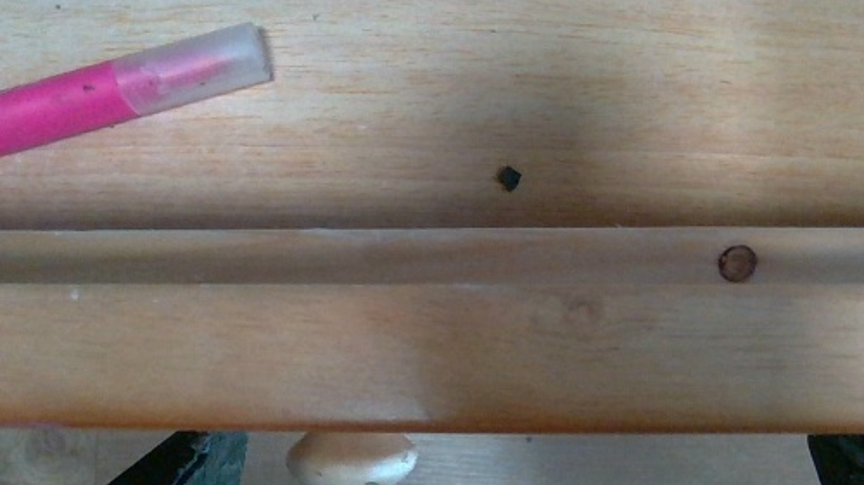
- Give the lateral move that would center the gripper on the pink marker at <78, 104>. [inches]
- 3.8 inches left
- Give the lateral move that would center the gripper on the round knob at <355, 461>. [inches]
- 1.0 inches left
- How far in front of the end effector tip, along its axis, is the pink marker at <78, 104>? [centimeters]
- 8.0 centimeters
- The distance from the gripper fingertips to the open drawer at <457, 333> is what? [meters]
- 0.037 meters
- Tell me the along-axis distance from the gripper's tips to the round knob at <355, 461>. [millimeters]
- 12 millimeters
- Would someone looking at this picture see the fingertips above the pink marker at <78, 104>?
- no
